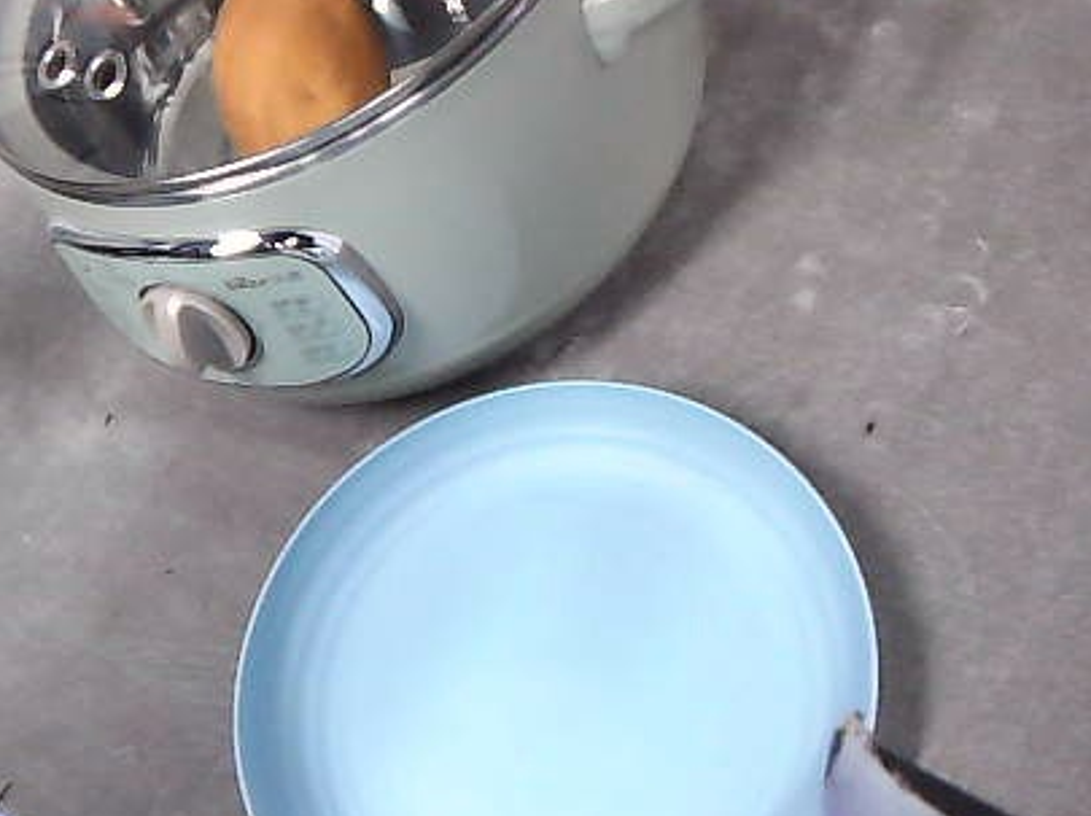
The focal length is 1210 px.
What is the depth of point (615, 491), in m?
0.41
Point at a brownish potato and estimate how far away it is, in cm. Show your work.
Location: (297, 52)
Endpoints: (217, 83), (364, 9)
Span in pixels = √((364 − 217)² + (83 − 9)²) = 165 px
Real span ≈ 5.8 cm
Depth = focal length × real span / span in pixels = 1210 × 5.8 / 165 = 42.5 cm
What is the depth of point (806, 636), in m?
0.36
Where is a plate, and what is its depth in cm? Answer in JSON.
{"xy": [561, 644], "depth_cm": 39.1}
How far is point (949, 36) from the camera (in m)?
0.44
